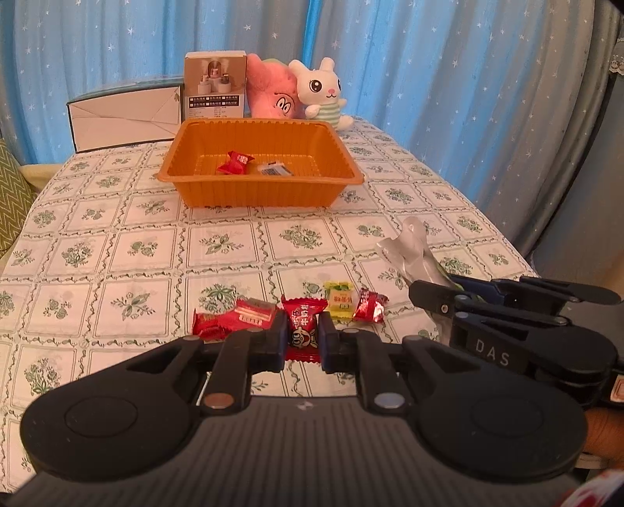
The spot at (x=155, y=127) lies at roughly 0.530 m from the camera.
In this image, the depth of the spot at (x=445, y=78) is roughly 0.763 m.
The scene depth at the spot at (x=382, y=457) is 0.043 m.
The distance between the lens and the spot at (x=93, y=84) is 0.708 m.
Between the spot at (x=71, y=175) and the spot at (x=299, y=55), the nearer to the camera turns out to be the spot at (x=71, y=175).
